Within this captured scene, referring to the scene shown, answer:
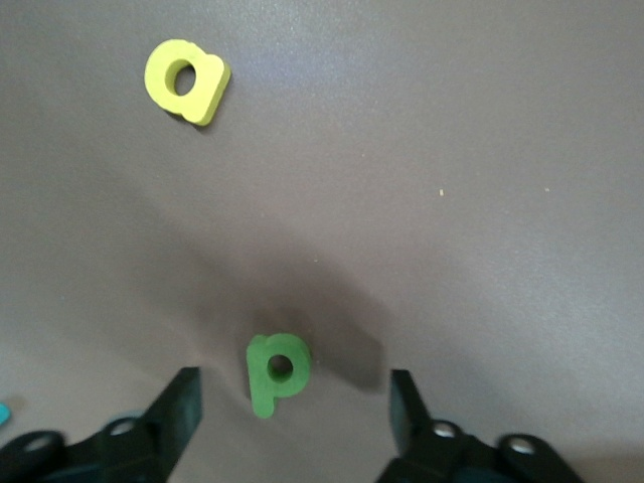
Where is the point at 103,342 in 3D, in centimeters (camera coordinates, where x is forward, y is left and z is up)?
(15.9, 9.1, -4.1)

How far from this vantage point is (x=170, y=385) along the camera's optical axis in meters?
0.14

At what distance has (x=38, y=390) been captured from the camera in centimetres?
16.3

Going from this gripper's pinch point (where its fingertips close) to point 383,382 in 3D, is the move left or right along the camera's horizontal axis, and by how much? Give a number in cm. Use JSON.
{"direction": "right", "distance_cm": 3.6}

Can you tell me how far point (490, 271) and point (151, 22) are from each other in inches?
6.16

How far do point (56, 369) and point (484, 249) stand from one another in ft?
0.60

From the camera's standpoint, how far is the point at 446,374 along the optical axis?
0.16m

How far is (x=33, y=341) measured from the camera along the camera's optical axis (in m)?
0.16

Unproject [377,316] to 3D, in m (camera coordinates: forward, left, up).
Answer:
(0.157, -0.021, -0.030)

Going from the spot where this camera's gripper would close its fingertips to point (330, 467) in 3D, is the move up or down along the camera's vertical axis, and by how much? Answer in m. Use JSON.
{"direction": "down", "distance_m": 0.039}

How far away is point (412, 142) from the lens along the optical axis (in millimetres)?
144

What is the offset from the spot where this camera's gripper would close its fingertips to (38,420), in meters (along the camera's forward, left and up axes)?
(0.002, 0.112, -0.016)

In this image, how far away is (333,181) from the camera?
147mm

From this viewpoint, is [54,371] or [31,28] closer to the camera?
[31,28]

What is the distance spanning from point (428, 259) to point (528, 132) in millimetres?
60

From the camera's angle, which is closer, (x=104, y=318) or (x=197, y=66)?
(x=197, y=66)

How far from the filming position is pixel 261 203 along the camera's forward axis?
0.488ft

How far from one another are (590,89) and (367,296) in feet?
0.37

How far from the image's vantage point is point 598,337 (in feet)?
0.52

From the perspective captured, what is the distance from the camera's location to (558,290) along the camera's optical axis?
6.08 inches

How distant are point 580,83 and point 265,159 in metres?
0.12

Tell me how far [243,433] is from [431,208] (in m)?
0.12

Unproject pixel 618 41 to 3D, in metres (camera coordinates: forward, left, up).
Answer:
(0.138, -0.105, 0.072)

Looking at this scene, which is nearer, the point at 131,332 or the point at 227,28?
the point at 227,28

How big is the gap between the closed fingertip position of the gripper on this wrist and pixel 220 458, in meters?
0.05
